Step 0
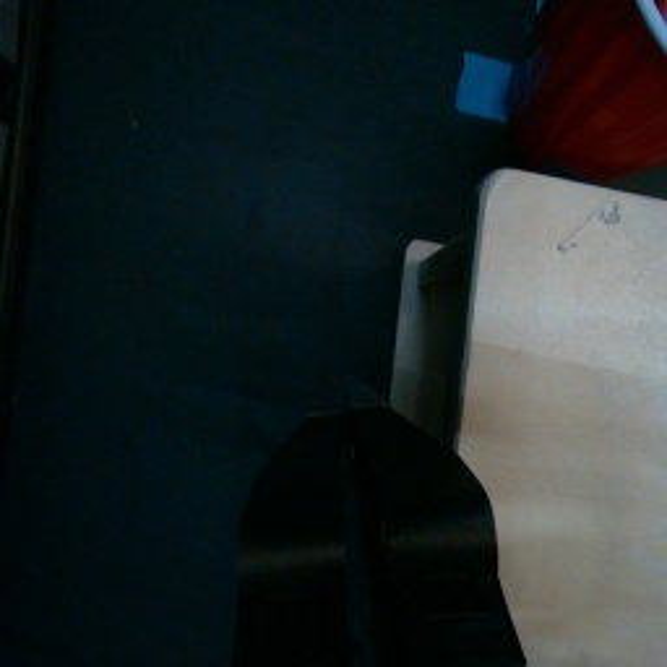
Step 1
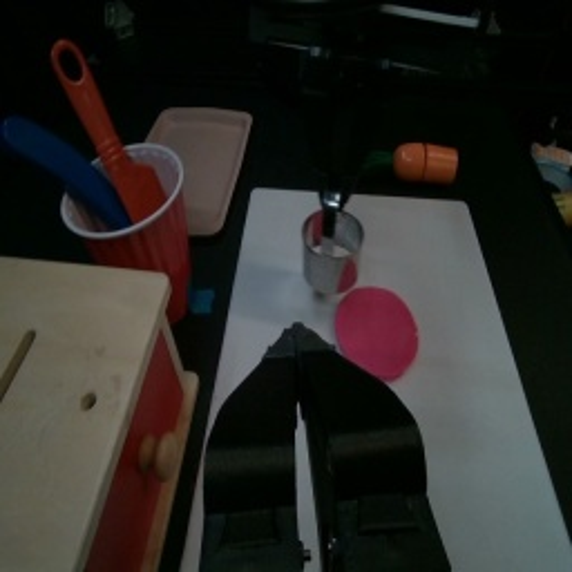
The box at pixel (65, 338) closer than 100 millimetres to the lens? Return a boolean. false
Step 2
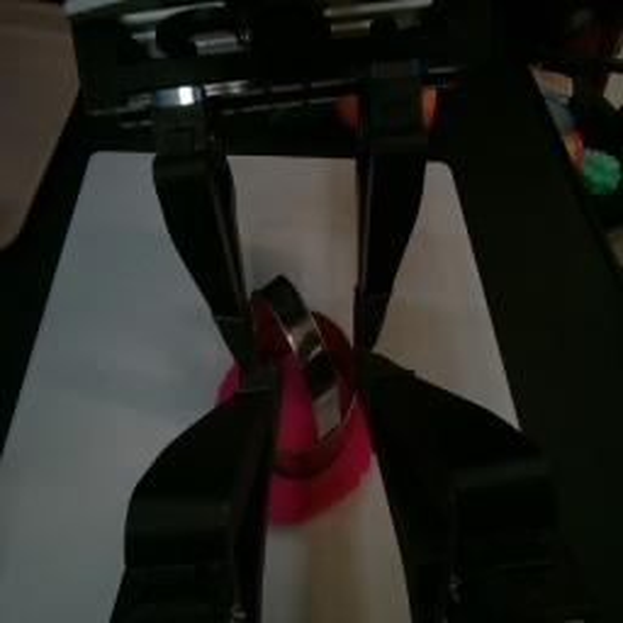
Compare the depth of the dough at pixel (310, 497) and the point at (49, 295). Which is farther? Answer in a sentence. When the dough at pixel (310, 497) and the point at (49, 295) are compared by camera distance, the farther is the point at (49, 295).
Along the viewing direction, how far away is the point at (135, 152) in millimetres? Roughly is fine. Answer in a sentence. In camera coordinates, the point at (135, 152) has a depth of 278 millimetres.
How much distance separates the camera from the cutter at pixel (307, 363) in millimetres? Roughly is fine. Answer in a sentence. The depth at the cutter at pixel (307, 363) is 159 millimetres.
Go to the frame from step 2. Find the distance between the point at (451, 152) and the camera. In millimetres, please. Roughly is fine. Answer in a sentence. The camera is separated from the point at (451, 152) by 304 millimetres.
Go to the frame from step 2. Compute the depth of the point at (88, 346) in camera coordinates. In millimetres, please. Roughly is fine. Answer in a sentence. Measured from the camera, the point at (88, 346) is 214 millimetres away.
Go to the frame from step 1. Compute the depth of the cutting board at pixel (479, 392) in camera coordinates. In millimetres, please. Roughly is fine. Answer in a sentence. In camera coordinates, the cutting board at pixel (479, 392) has a depth of 304 millimetres.
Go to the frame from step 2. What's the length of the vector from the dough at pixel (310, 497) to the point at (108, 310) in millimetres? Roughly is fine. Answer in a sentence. The actual distance between the dough at pixel (310, 497) and the point at (108, 310) is close to 145 millimetres.
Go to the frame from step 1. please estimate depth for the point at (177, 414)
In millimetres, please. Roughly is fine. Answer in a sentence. By my estimate, the point at (177, 414) is 289 millimetres from the camera.
